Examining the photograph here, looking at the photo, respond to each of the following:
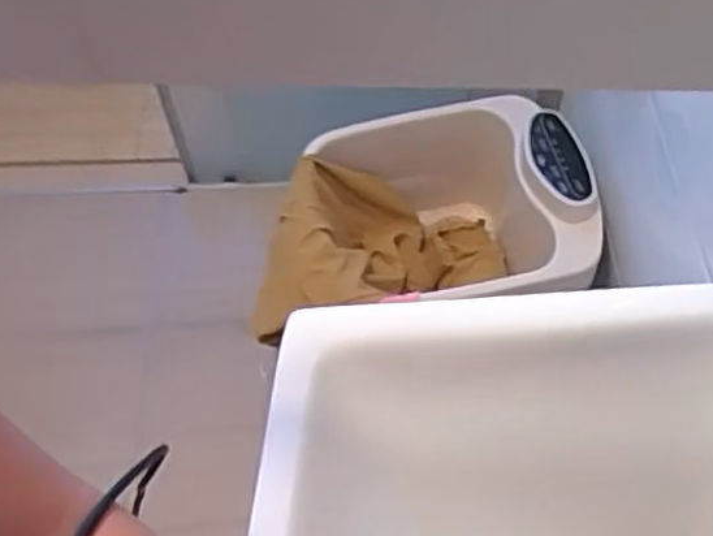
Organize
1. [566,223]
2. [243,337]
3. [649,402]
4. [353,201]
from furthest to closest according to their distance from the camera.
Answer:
1. [243,337]
2. [353,201]
3. [566,223]
4. [649,402]

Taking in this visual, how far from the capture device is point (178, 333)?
175.7 centimetres

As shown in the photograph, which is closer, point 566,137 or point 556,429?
point 556,429

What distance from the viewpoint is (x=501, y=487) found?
666 mm

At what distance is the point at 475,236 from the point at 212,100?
0.607m

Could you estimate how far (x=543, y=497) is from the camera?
26.14 inches

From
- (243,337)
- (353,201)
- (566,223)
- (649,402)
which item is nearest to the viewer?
(649,402)

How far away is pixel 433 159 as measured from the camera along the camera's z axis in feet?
4.917

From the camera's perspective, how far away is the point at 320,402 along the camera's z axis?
2.151 feet

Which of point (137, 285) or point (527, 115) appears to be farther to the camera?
point (137, 285)

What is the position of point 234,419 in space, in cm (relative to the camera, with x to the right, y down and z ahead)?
(-23.6, 30.1, 166.4)

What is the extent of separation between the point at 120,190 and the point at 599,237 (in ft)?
3.802

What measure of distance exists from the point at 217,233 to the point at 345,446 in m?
1.251

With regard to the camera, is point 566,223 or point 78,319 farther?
point 78,319

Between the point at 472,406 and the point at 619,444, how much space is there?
0.128 m

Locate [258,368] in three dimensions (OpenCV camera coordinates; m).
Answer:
(-0.193, 0.202, 1.677)

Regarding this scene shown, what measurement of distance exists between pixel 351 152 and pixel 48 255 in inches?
28.87

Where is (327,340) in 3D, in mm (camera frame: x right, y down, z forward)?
(-22, 58, 662)

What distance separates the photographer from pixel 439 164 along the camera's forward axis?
151.0 cm

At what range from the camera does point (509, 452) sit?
0.670 meters

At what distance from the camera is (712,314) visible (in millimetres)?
642

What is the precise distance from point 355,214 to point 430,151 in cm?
19.0

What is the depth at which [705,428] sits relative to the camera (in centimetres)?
64.2
